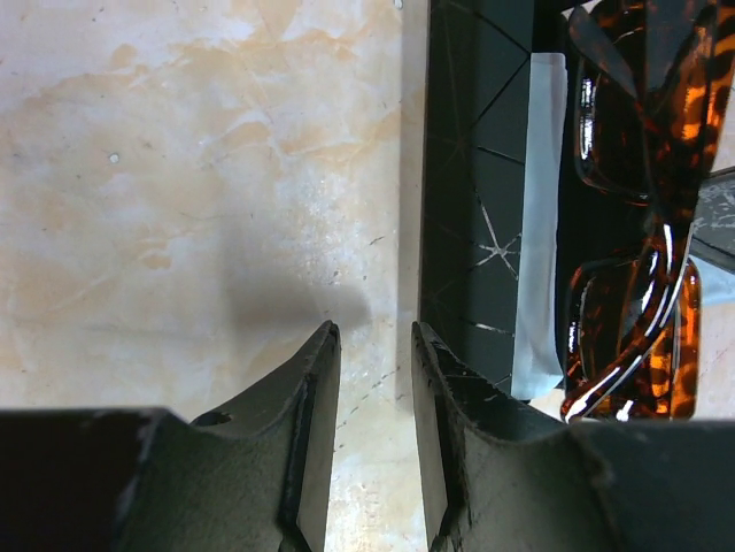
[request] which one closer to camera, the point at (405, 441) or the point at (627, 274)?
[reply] The point at (627, 274).
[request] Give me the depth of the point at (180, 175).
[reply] 5.0 inches.
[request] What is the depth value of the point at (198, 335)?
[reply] 5.4 inches.
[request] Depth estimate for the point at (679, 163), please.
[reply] 5.1 inches.
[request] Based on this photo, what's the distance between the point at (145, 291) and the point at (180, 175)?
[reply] 1.4 inches.
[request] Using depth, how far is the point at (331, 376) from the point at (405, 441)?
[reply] 3.2 inches.
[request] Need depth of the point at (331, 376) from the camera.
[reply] 4.6 inches.
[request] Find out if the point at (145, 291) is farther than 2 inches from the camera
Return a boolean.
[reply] True
